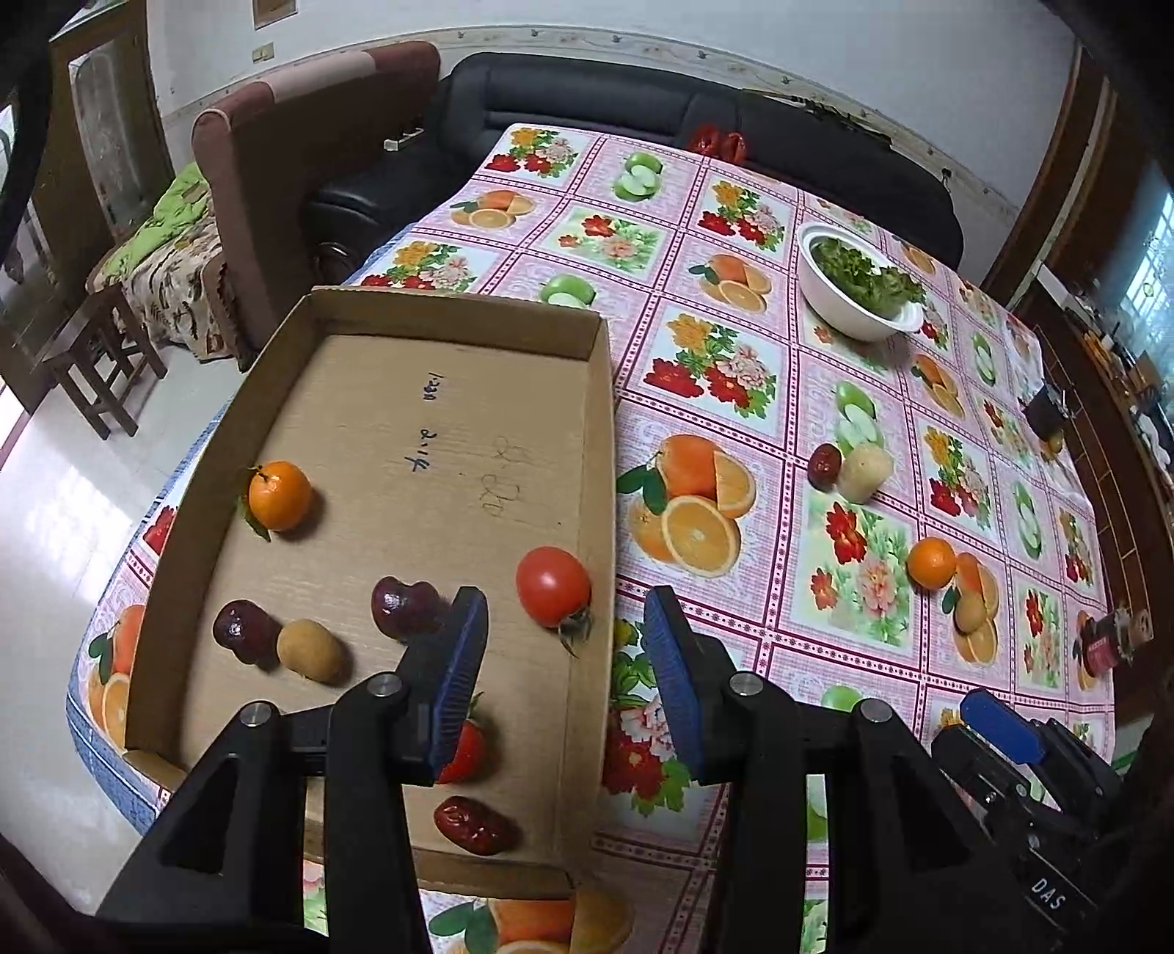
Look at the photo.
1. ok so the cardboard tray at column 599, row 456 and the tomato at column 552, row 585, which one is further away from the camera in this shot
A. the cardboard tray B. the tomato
A.
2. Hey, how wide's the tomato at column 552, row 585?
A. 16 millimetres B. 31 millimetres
B.
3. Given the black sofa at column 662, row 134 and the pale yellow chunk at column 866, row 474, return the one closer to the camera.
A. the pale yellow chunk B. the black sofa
A.
